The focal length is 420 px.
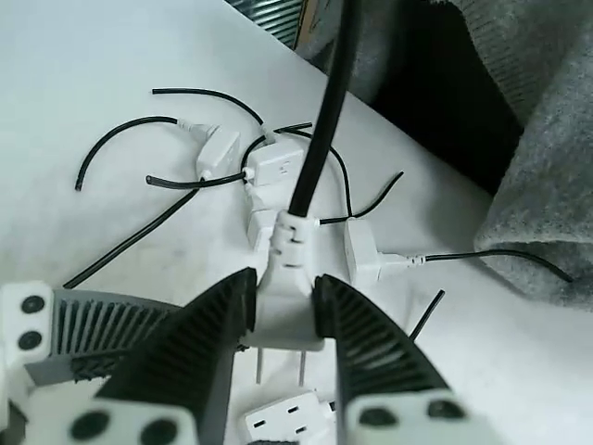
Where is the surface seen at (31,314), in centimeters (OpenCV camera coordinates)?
(-8.0, 3.0, 13.0)

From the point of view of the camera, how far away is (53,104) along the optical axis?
0.379m

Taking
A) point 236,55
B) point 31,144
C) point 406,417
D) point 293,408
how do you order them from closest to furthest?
point 406,417 → point 293,408 → point 31,144 → point 236,55

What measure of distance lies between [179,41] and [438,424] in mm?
482

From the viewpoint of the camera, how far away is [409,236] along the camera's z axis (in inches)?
14.81

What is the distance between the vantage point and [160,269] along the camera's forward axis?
12.18 inches

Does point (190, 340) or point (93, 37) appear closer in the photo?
point (190, 340)

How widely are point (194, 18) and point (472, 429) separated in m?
0.527

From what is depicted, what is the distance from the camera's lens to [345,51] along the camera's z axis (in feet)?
0.405

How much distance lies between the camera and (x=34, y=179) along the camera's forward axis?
331 mm

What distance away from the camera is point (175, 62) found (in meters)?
0.448

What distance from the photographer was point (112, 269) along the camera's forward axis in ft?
0.991

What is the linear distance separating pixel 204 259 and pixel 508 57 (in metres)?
0.288

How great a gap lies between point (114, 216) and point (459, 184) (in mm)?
326

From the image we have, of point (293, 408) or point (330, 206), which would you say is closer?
point (293, 408)

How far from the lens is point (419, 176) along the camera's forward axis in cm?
42.5

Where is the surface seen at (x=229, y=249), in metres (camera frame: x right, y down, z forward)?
(-0.049, 0.025, 0.330)
